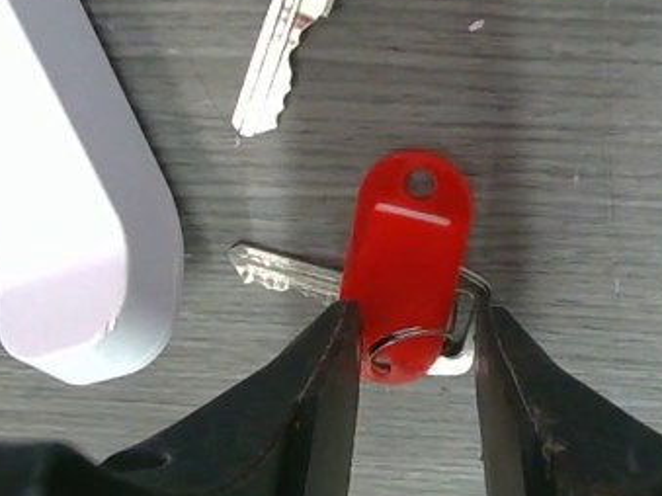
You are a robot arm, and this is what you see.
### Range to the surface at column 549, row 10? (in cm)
About 12.6 cm

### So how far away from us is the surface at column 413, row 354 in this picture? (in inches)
About 5.9 in

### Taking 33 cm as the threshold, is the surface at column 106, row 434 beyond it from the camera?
Nope

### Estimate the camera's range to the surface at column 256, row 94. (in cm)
About 14.2 cm

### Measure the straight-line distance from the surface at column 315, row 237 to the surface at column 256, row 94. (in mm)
About 30 mm

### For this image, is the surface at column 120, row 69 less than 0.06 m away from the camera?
Nope

